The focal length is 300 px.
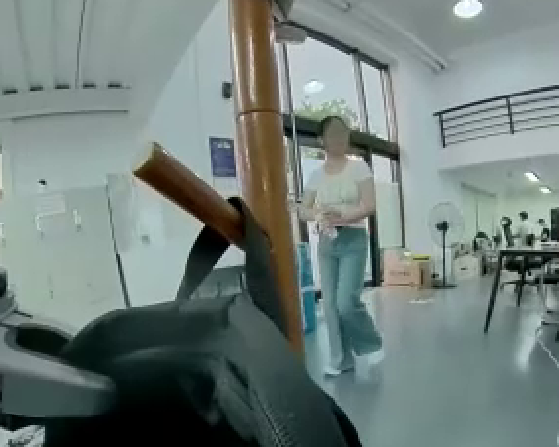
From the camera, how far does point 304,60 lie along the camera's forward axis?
4.647m

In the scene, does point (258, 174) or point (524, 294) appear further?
point (524, 294)

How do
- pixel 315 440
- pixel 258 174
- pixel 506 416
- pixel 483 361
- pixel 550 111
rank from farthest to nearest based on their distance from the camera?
pixel 550 111 → pixel 483 361 → pixel 506 416 → pixel 258 174 → pixel 315 440

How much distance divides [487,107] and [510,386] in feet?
18.430

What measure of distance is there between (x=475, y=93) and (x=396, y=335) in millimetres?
5284

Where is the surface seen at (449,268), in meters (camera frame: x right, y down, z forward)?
(2.942, 0.649, 4.670)

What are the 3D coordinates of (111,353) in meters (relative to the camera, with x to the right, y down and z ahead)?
(-0.100, 0.068, 0.150)

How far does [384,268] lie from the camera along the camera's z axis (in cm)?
492.0

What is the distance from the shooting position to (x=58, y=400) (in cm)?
12.7

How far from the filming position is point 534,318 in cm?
223.3

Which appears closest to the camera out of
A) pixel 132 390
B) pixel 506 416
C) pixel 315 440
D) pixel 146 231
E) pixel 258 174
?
pixel 315 440

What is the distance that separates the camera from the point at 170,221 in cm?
273.9

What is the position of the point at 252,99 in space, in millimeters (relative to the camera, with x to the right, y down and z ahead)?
(-18, -84, 208)

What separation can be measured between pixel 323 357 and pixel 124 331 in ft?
7.439

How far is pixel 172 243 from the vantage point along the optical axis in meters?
2.684

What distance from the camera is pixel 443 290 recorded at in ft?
13.304

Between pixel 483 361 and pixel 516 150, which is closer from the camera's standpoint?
pixel 483 361

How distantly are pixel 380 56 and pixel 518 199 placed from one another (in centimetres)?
364.4

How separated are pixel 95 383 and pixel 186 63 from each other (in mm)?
3833

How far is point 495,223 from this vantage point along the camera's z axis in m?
4.881

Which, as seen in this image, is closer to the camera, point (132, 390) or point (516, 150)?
point (132, 390)

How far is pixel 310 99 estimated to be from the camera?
4.575 metres

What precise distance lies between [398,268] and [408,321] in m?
2.070
